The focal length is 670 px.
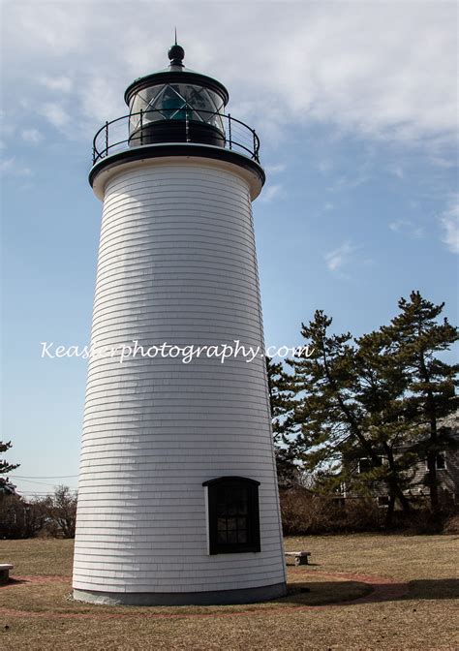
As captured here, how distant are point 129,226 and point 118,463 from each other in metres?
4.40

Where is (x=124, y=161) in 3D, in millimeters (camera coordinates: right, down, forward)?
(-2010, -3140, 12844)

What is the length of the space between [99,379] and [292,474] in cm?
2471

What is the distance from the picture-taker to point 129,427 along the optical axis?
38.1 ft

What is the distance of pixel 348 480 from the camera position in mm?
31375

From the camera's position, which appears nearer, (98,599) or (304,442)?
(98,599)

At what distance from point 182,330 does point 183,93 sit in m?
4.83

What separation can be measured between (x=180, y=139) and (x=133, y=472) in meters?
6.29

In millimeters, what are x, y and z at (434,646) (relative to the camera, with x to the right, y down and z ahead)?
(2369, 3712, 7766)

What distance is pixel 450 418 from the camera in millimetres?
39719

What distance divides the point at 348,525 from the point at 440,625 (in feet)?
77.3

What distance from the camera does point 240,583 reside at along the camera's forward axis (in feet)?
37.1

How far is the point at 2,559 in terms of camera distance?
20.5 m

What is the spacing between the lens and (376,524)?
31922 millimetres

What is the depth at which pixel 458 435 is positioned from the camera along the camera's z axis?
1503 inches

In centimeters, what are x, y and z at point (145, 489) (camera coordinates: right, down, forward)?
(-140, 275, 1123)

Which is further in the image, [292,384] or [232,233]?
[292,384]

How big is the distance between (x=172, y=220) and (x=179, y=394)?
328 cm

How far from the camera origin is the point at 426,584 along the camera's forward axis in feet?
42.4

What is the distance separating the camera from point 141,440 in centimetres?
1145

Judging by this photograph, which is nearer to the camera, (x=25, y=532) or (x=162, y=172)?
(x=162, y=172)
